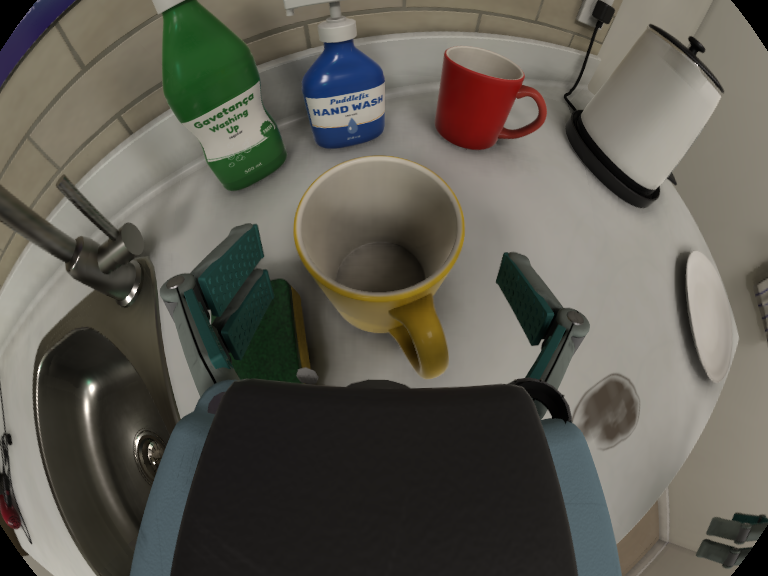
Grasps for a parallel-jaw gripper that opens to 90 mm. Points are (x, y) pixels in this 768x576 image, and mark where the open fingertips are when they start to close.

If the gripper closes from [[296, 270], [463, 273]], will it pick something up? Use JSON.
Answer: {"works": true}

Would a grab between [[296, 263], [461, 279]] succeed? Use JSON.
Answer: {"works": true}

